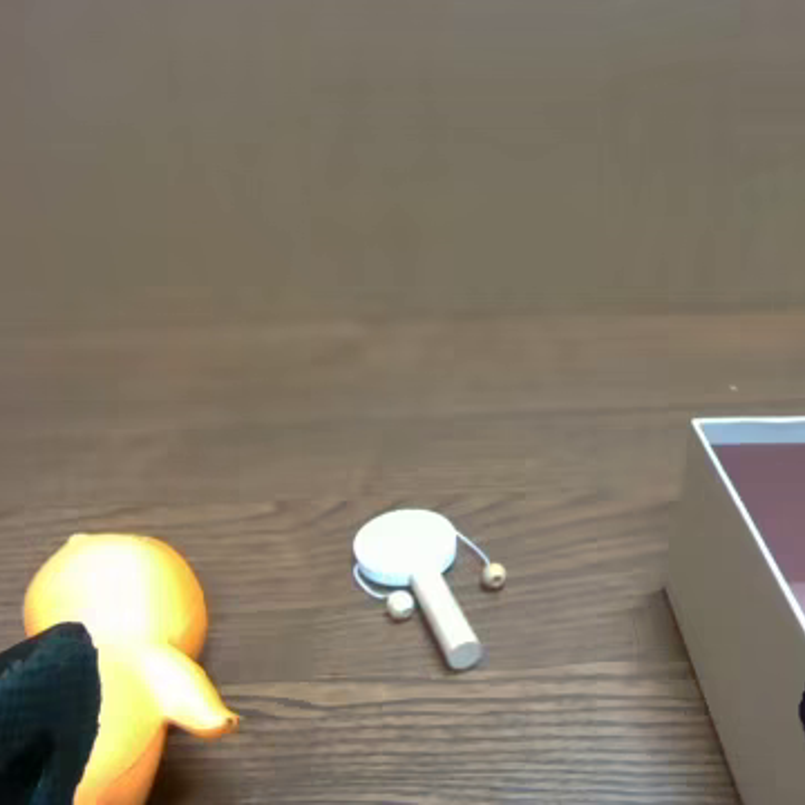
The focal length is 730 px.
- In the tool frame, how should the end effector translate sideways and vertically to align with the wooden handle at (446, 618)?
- 0.6 centimetres left, 14.1 centimetres down
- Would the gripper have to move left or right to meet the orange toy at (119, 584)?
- left
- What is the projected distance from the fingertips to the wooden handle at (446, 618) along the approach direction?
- 16.3 centimetres
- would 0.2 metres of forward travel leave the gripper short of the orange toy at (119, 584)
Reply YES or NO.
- NO
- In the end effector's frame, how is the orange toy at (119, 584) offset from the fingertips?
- 12.3 centimetres left, 10.2 centimetres down, 13.6 centimetres forward
